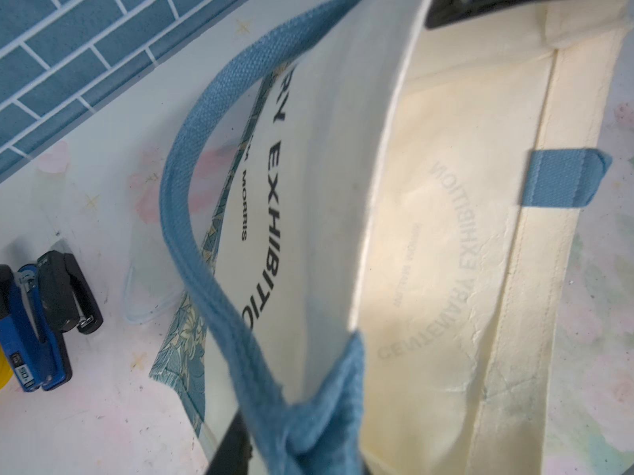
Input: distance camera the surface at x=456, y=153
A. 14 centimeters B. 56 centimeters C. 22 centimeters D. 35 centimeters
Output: C
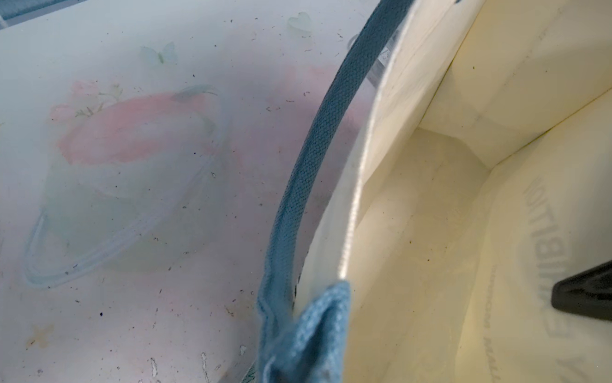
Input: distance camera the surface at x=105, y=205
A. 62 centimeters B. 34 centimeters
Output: B
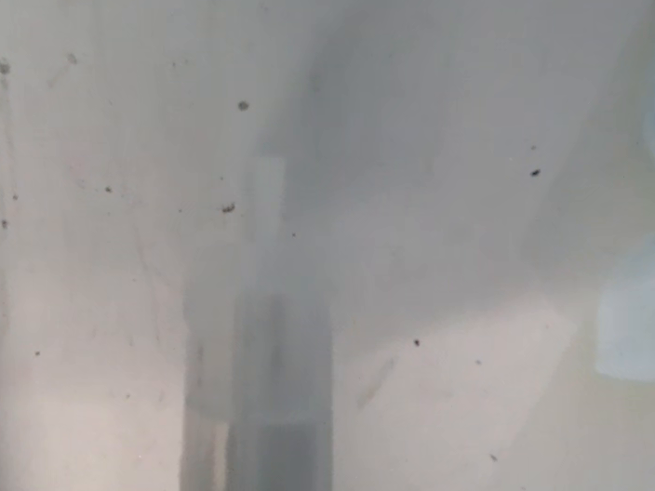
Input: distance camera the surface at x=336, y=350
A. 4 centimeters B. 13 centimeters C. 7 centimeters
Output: B
